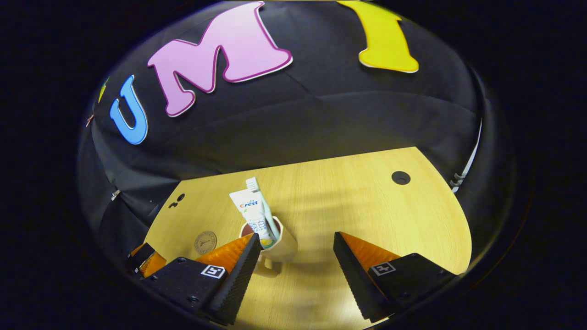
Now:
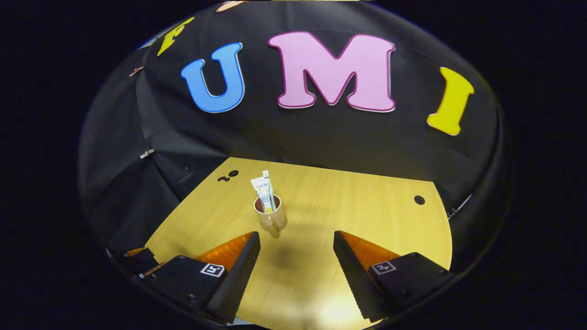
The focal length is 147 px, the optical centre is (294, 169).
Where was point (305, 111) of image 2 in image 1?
[194, 111]
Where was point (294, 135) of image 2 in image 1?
[202, 141]
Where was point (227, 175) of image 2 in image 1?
[176, 200]
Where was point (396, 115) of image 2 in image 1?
[301, 66]
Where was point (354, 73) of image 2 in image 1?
[219, 47]
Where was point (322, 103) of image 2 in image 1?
[202, 95]
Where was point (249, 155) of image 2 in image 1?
[193, 175]
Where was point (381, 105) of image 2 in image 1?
[270, 62]
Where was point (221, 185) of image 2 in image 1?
[172, 211]
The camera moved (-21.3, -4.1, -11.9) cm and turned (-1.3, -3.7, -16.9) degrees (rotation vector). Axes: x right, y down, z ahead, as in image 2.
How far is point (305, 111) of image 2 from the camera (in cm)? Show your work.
Same point in image 1: (194, 111)
Lens distortion: too large to triangulate
Estimated depth ≈ 41.9 cm
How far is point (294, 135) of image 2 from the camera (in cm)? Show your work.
Same point in image 1: (202, 141)
Lens distortion: too large to triangulate
Estimated depth ≈ 51.2 cm
